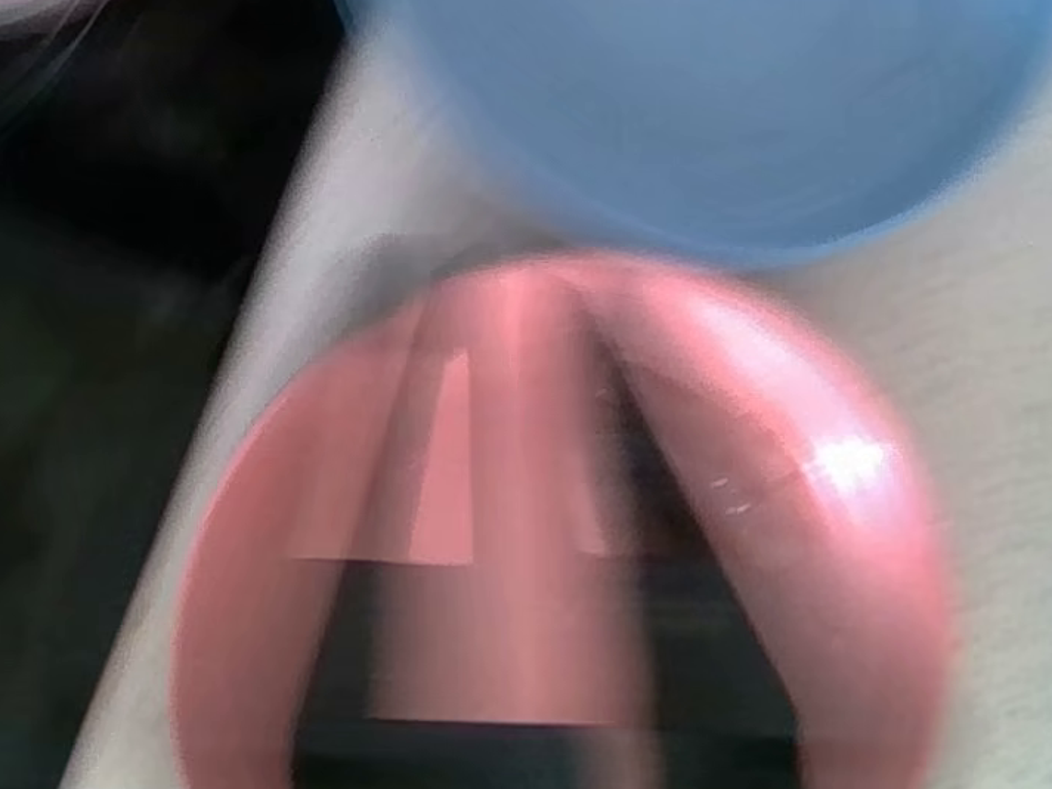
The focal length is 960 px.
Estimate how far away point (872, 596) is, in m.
0.274
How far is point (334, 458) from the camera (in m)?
0.246
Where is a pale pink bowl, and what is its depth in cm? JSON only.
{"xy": [783, 441], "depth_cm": 27.6}
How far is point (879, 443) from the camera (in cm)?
26.7
